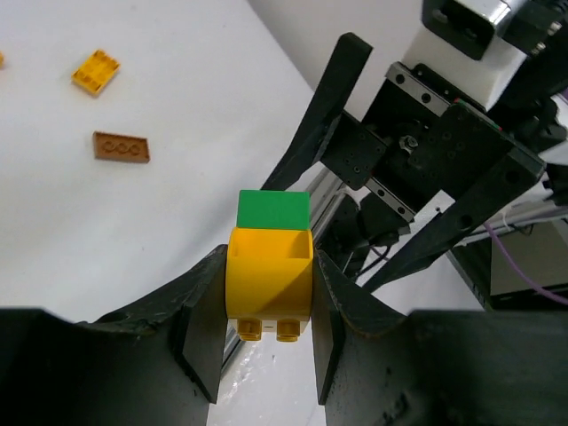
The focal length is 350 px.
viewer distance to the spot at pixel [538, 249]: 3266 mm
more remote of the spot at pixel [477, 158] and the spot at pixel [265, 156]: The spot at pixel [265, 156]
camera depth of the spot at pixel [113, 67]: 448 mm
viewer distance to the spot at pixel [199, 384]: 95 mm
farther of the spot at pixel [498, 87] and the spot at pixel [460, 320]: The spot at pixel [498, 87]
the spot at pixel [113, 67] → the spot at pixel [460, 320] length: 520 mm
